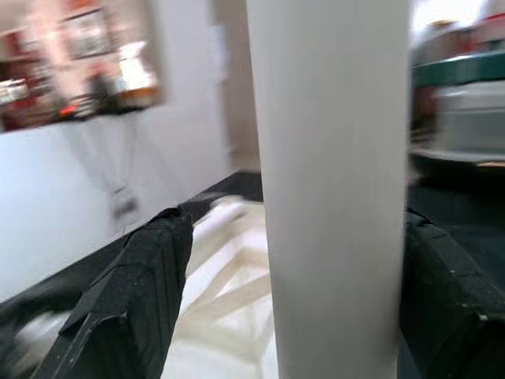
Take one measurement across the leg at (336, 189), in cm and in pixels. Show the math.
True size ≈ 3.1 cm
Opposite edges: (263, 189), (405, 189)
Apparent size = 405 − 263 = 142 px
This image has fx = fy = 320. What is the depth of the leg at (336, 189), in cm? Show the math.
Distance from the camera = focal length × true size / apparent size = 320 × 3.1 / 142 = 7.0 cm
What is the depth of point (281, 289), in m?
0.081
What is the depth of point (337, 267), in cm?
7.0
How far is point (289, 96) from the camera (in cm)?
6.5
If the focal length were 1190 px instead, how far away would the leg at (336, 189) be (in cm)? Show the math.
Distance from the camera = focal length × true size / apparent size = 1190 × 3.1 / 142 = 26.0 cm
